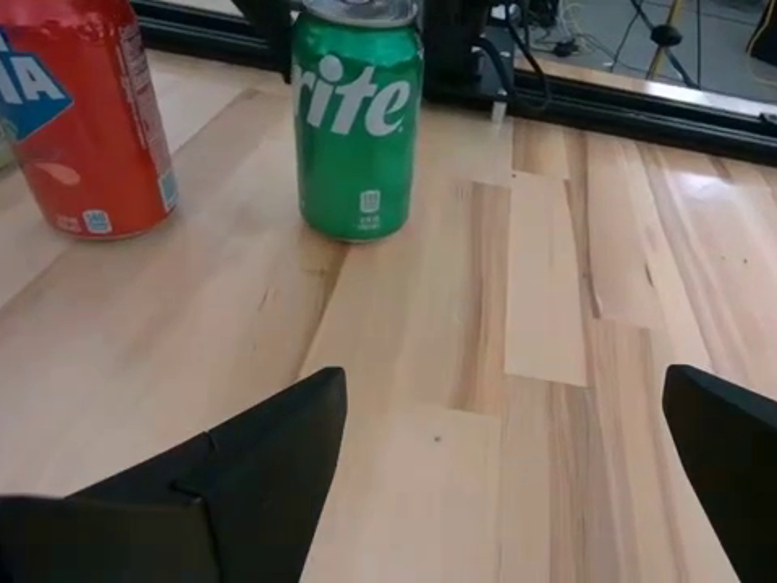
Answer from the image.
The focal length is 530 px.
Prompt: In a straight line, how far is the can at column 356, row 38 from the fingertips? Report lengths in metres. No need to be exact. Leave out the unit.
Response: 0.19

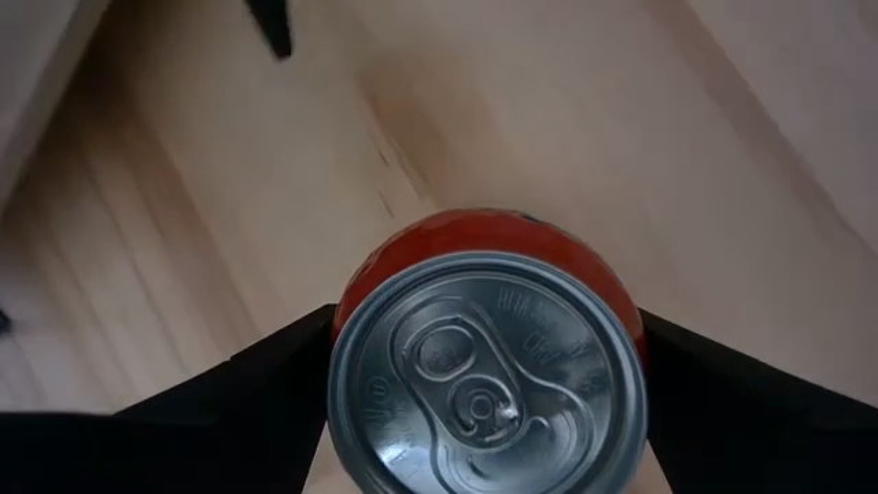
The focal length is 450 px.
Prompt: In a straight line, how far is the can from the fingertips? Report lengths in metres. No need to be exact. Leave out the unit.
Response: 0.03

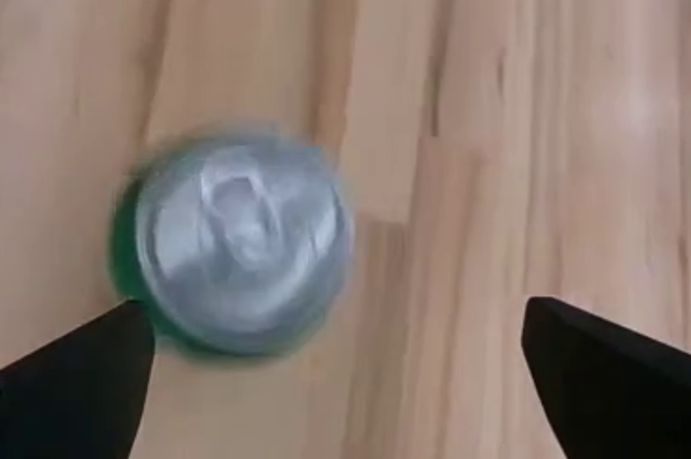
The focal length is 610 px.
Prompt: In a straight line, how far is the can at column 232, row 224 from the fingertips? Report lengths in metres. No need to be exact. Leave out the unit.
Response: 0.05

